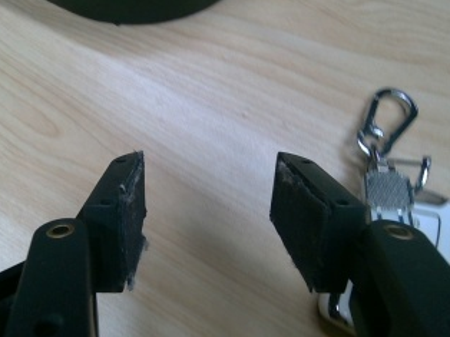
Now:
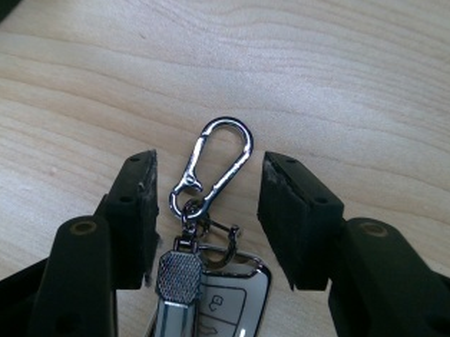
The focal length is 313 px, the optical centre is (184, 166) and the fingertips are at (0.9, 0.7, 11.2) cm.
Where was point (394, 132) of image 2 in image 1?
out of view
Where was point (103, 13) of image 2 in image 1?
[289, 10]
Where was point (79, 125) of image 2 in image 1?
[269, 82]
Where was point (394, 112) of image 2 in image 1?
out of view
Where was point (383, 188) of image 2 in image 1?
out of view
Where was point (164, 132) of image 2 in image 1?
[337, 95]
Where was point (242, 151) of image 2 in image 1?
[406, 115]
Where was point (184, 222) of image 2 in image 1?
[375, 157]
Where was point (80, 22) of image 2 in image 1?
[271, 14]
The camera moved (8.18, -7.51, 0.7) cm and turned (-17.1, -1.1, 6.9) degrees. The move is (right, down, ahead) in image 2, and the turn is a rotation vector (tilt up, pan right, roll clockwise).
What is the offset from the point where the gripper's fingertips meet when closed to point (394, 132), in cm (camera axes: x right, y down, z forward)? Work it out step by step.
Match in image 1: out of view, so can't triangulate
Estimated depth ≈ 12.9 cm
Right of the camera = (x - centre x) · depth / focal length = (394 - 184) · 12.9 / 313 = 8.7 cm
Down from the camera = (y - centre y) · depth / focal length = (132 - 166) · 12.9 / 313 = -1.4 cm
From the fingertips = (right, down, depth) - fingertips = (8.7, -1.4, 12.9) - (0.9, 0.7, 11.2) = (7.8, -2.1, 1.7) cm
Between the fingers? no
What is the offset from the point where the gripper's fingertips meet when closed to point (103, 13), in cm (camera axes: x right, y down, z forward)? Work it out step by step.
Match in image 1: (289, 10)
Lens distortion: small
With the camera's turn undone = (289, 10) rotated by (17.1, 1.1, -6.9) degrees = (291, -150)
Parallax in x = 291 - 103 = 188 px
Pixels from centre = 291 - 184 = 107 px
Depth = (focal length · move right - pixels from centre · move ahead) / parallax = (313 · 8.18 - 107 · 0.7) / 188 = (2560.34 - 74.9) / 188 = 2485.44 / 188 = 13.2 cm
Right of the camera = (x - centre x) · depth / focal length = (103 - 184) · 13.2 / 313 = -3.4 cm
Down from the camera = (y - centre y) · depth / focal length = (13 - 166) · 13.2 / 313 = -6.5 cm
From the fingertips = (right, down, depth) - fingertips = (-3.4, -6.5, 13.2) - (0.9, 0.7, 11.2) = (-4.3, -7.2, 2.0) cm
Between the fingers? no
